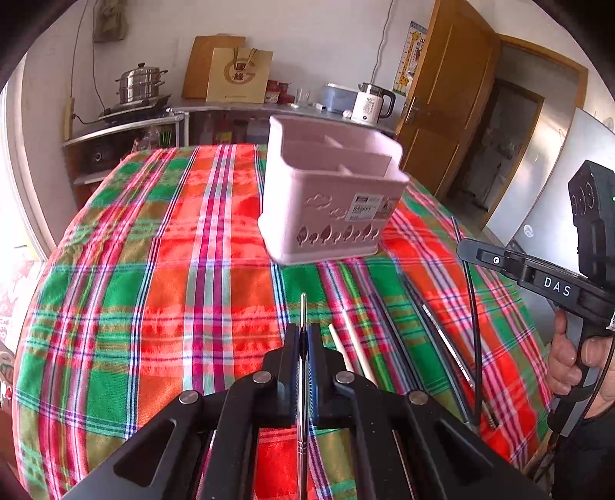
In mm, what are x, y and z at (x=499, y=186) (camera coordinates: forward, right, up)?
(2681, 3161, 1338)

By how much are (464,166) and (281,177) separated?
11.200 ft

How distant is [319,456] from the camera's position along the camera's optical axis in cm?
13.3

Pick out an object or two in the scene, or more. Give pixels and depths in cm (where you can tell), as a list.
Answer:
- plaid tablecloth [173,289]: 20.2 cm
- steel pot [140,83]
- thin metal chopstick [303,308]
- paper bag [238,75]: 86.4 cm
- pink chopstick basket [331,192]: 21.3 cm
- white kettle [371,102]: 96.8 cm

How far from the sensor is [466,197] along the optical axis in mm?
2888

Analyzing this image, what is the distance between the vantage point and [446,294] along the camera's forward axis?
28.0 cm

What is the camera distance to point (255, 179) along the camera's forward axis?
1.264 ft

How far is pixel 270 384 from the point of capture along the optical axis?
0.242ft

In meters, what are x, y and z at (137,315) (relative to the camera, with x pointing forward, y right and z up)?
(0.174, -0.153, -0.042)

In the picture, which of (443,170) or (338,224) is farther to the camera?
(443,170)

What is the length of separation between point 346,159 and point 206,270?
191 millimetres

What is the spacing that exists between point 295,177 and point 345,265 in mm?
124

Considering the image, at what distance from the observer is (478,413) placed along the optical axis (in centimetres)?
16.1

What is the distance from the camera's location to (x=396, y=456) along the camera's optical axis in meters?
0.043

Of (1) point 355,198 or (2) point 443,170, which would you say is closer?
(1) point 355,198

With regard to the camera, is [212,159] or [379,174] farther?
[212,159]

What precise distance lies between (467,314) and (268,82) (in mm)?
1501

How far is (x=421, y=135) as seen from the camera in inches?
46.55
